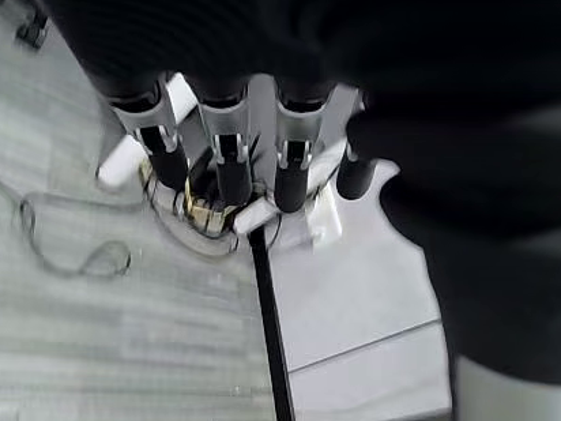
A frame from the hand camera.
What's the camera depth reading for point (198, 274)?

~91.5 cm

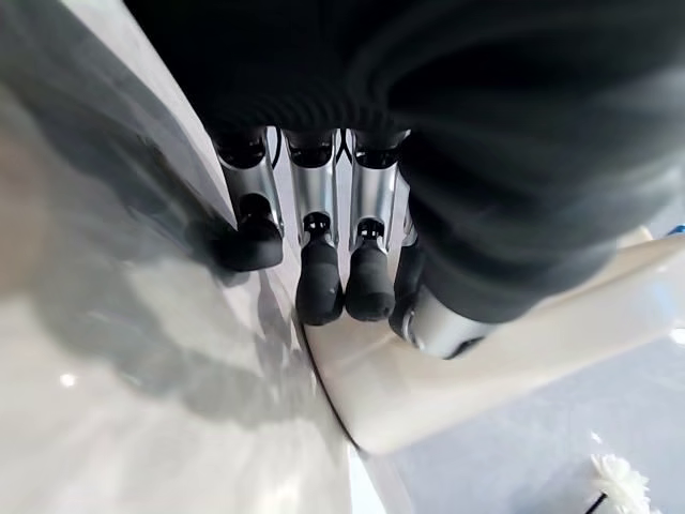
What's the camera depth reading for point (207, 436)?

~6.4 cm

